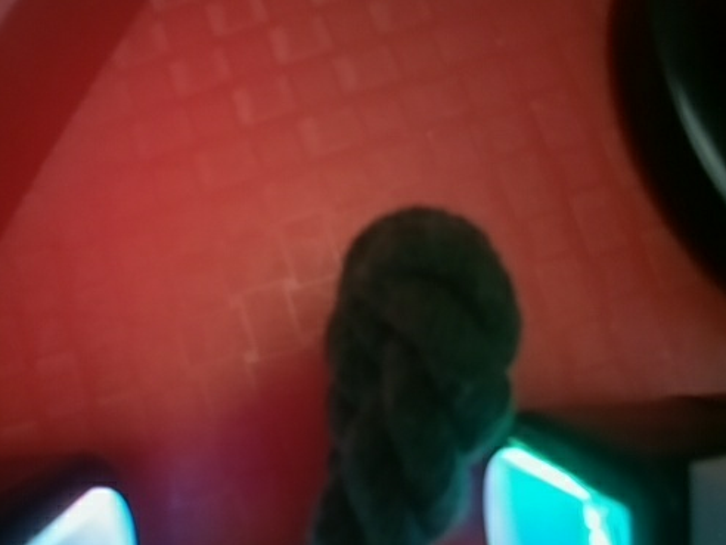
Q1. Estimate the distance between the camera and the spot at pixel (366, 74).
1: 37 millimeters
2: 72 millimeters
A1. 2: 72 millimeters

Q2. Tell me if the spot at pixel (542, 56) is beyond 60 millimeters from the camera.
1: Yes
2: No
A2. 1: Yes

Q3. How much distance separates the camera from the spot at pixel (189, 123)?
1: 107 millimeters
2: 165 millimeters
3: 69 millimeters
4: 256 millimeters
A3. 3: 69 millimeters

